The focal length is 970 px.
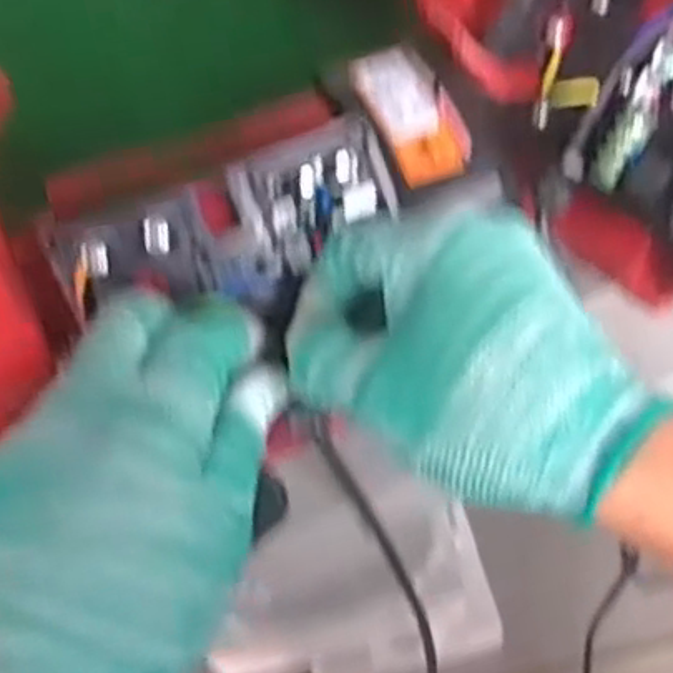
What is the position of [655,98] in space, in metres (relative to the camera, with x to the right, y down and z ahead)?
(0.137, -0.102, 0.409)

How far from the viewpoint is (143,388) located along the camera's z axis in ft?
1.049

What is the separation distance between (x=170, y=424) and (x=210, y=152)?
0.723 feet

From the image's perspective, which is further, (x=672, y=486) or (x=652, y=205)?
(x=652, y=205)

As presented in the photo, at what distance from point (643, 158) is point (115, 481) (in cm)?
25.6

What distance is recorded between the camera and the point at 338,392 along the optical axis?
1.059ft

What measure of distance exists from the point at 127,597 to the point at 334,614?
0.804m

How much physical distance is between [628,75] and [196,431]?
24.4cm

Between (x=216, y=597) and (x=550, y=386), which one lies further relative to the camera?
(x=216, y=597)

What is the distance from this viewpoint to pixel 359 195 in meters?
0.383

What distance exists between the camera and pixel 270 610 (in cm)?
107.5

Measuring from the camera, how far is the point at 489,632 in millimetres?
1083

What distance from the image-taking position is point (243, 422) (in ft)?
1.153

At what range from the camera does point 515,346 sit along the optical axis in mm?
291

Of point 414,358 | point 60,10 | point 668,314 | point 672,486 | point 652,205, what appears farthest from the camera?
point 60,10

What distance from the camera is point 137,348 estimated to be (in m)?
0.333

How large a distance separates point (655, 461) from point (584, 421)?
0.96 inches

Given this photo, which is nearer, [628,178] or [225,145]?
[628,178]

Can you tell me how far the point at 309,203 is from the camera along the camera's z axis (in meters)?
0.380

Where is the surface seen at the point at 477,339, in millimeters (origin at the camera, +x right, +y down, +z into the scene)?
(44, 1, 295)

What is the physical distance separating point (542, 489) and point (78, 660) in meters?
0.149

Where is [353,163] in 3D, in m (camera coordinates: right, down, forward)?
(0.008, -0.065, 0.381)

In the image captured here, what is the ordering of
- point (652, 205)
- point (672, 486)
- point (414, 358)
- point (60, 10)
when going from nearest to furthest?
point (672, 486), point (414, 358), point (652, 205), point (60, 10)
